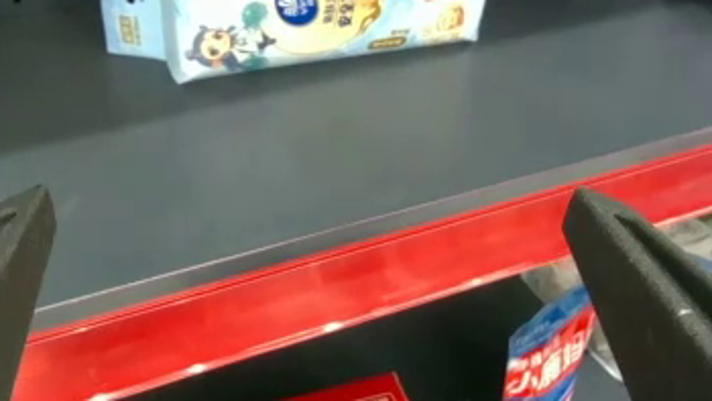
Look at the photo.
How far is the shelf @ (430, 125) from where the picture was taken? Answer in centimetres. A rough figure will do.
Approx. 39 centimetres

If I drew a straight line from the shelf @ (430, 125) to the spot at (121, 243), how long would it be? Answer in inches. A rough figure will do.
Approx. 7 inches

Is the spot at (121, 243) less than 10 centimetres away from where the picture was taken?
No

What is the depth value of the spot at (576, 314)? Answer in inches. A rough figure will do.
Approx. 26 inches

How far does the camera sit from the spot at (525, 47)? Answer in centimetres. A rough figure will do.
Approx. 47 centimetres

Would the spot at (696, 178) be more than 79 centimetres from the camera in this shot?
No

